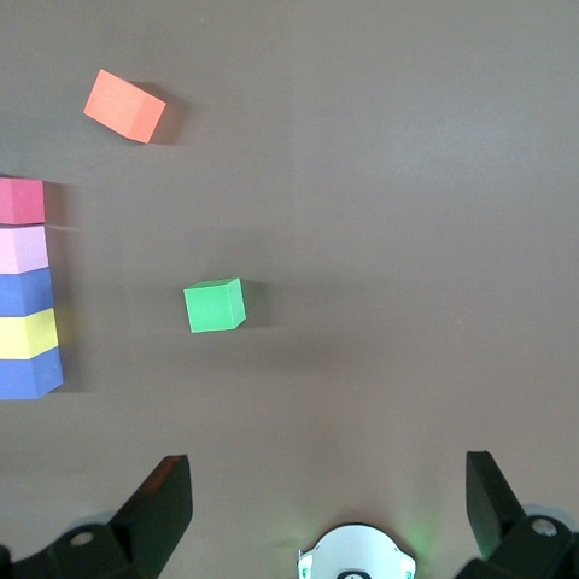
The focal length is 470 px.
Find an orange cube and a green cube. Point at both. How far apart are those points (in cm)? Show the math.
Orange cube: pixel (120, 105), depth ≈ 57.4 cm
Green cube: pixel (214, 302), depth ≈ 61.9 cm
Difference in the image plane ≈ 26.6 cm
Depth difference = 61.9 - 57.4 = 4.5 cm
Total distance = sqrt(difference in the image plane^2 + depth difference^2) = sqrt(26.6^2 + 4.5^2) = 27.0 cm
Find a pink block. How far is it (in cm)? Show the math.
Location: (1, 250)
Edge pixels: (8, 228), (10, 272)
Size in pixels = sqrt((10 - 8)^2 + (272 - 228)^2) = 44 px
True size ≈ 5.9 cm
Distance from the camera = focal length * true size / size in pixels = 470 * 5.9 / 44 = 63.0 cm
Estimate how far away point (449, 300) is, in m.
0.67
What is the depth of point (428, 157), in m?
0.63
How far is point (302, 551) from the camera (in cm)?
76.1
